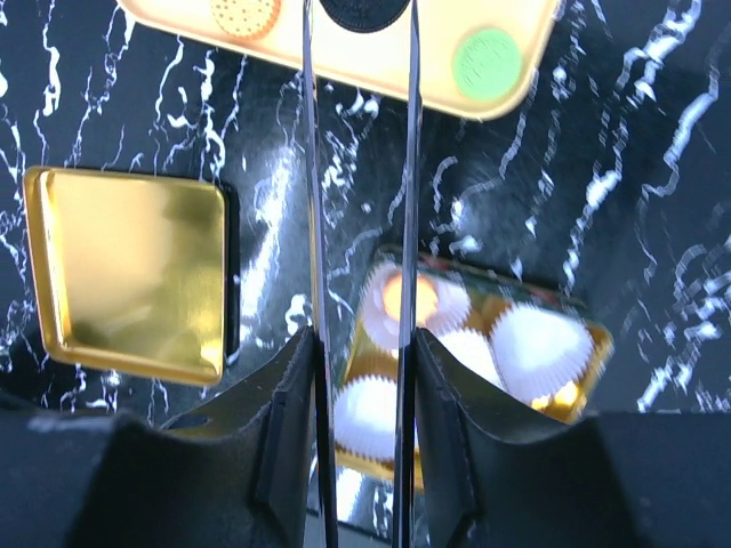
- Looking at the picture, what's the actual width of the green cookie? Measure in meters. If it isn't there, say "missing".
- 0.045 m
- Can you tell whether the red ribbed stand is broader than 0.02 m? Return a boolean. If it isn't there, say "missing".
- missing
